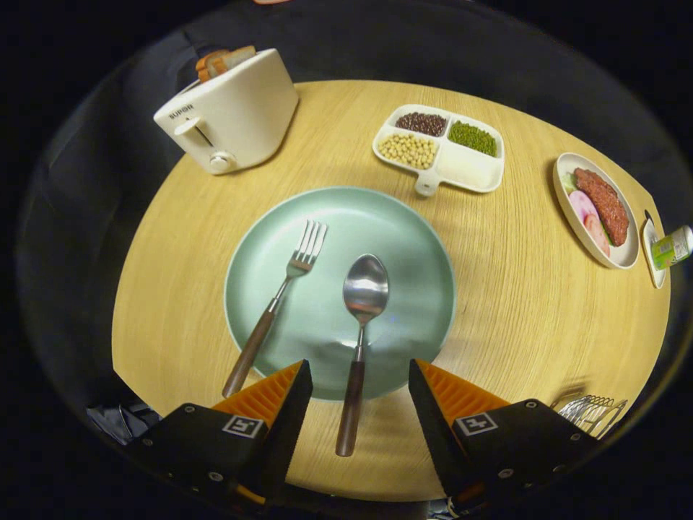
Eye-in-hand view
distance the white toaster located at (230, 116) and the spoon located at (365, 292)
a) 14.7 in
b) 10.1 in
b
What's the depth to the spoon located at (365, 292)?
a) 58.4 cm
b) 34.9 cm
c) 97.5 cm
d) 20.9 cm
d
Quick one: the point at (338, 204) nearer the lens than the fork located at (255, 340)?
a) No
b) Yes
a
